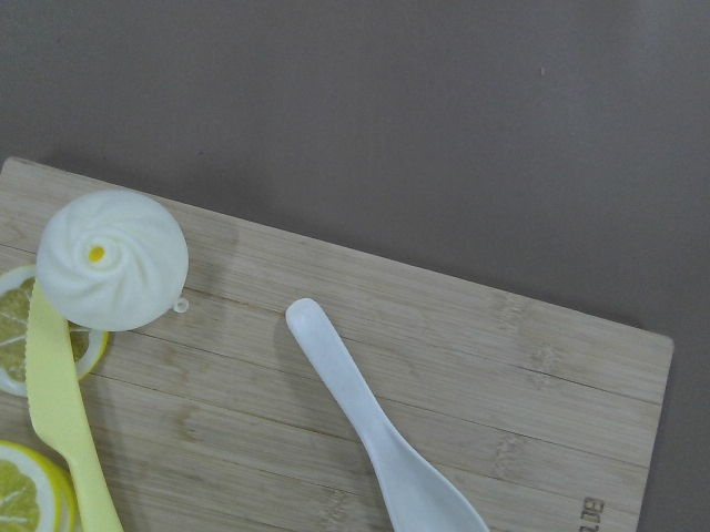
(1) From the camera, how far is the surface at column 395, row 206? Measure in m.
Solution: 0.264 meters, roughly.
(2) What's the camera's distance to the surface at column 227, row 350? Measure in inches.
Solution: The depth is 9.4 inches.
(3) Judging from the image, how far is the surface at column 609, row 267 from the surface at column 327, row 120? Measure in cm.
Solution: My estimate is 16.5 centimeters.
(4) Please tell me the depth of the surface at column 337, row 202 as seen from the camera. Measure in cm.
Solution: 26.1 centimeters.
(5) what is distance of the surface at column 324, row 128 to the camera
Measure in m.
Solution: Close to 0.264 meters.
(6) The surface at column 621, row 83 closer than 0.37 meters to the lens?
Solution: Yep
